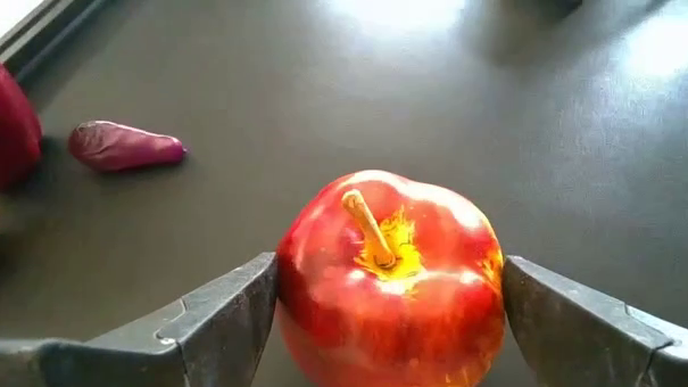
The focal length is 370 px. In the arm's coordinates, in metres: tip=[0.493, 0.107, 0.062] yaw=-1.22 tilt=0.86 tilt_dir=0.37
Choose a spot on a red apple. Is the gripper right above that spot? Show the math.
Red apple: at (389, 286)
Going straight down, the gripper lands at: (392, 272)
Offset right in the image ≈ -0.002 m
Offset up in the image ≈ -0.009 m
Image right, in the arm's axes = (cos(yaw), sin(yaw)) = (cos(-1.22), sin(-1.22)) = (0.344, -0.939)
Image up, in the arm's axes = (-sin(yaw), cos(yaw)) = (0.939, 0.344)
Move = offset right · image right + offset up · image up = -0.002 · (0.344, -0.939) + (-0.009) · (0.939, 0.344) = (-0.009, -0.001) m
New position = tip + move = (0.493, 0.107) + (-0.009, -0.001) = (0.484, 0.106) m
Distance to move = √((-0.009)² + (-0.001)²) = 0.009 m
Lined up (within 0.02 m)? 0.009 < 0.02, so yes
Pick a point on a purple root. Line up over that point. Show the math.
Purple root: at (125, 146)
Going straight down, the gripper lands at: (392, 272)
Offset right in the image ≈ -0.135 m
Offset up in the image ≈ 0.087 m
Image right, in the arm's axes = (cos(yaw), sin(yaw)) = (cos(-1.22), sin(-1.22)) = (0.344, -0.939)
Image up, in the arm's axes = (-sin(yaw), cos(yaw)) = (0.939, 0.344)
Move = offset right · image right + offset up · image up = -0.135 · (0.344, -0.939) + 0.087 · (0.939, 0.344) = (0.035, 0.157) m
New position = tip + move = (0.493, 0.107) + (0.035, 0.157) = (0.528, 0.264) m
Distance to move = √(0.035² + 0.157²) = 0.161 m
Already lined up (within 0.02 m)? 0.161 ≥ 0.02, so no
